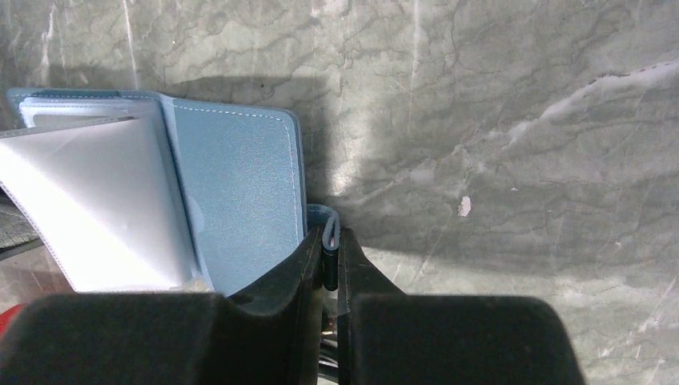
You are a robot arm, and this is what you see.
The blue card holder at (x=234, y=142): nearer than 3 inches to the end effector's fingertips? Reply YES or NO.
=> YES
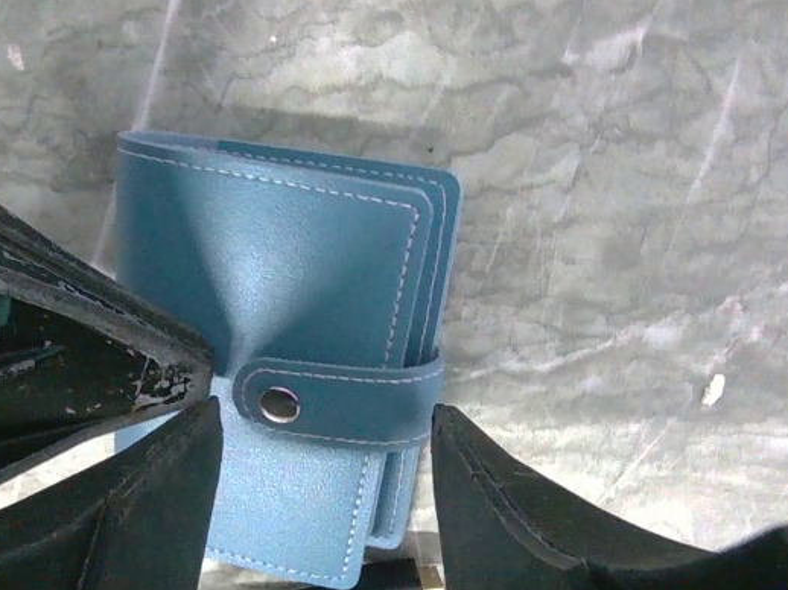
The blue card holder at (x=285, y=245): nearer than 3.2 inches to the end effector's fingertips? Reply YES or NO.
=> YES
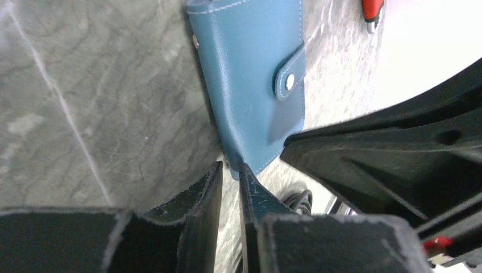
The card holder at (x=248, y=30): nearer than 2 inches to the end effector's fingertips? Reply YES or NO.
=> NO
